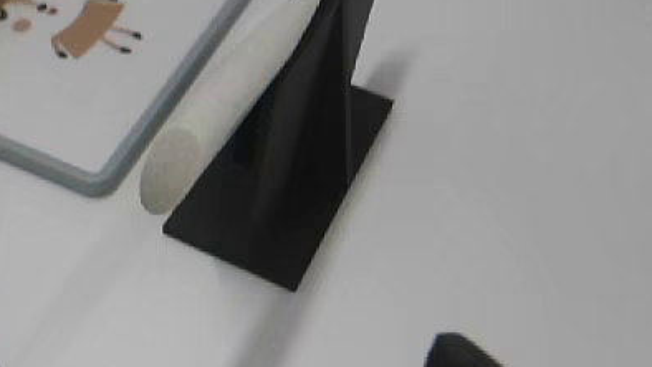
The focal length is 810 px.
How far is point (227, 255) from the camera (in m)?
0.413
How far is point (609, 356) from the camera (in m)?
0.398
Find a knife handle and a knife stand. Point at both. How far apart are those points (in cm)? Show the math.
Knife handle: at (219, 101), depth ≈ 27.7 cm
Knife stand: at (260, 209), depth ≈ 38.7 cm
Difference across the image ≈ 3.8 cm
Depth difference = 38.7 - 27.7 = 11.0 cm
Distance = sqrt(difference across the image^2 + depth difference^2) = sqrt(3.8^2 + 11.0^2) = 11.6 cm
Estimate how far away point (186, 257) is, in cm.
41.5
